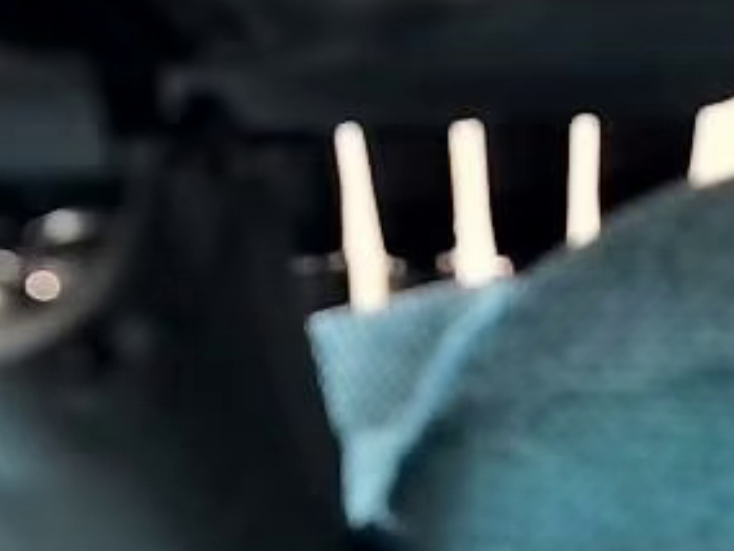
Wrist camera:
[request] Quick sanity check: point 163,420 more than 3 centimetres out from the camera?
[reply] yes
[request] Find the distance between point 593,490 and the camera. (in cm)
[reply] 8.1 centimetres, roughly.
[request] Of point 621,433 and point 480,57, is the latter farther from the camera?
[reply] no
[request] whether point 472,248 is farther from the viewer than point 495,29
[reply] yes
[request] What distance is point 408,68 from the camera at? (in cm)
[reply] Looks like 6.2 centimetres.
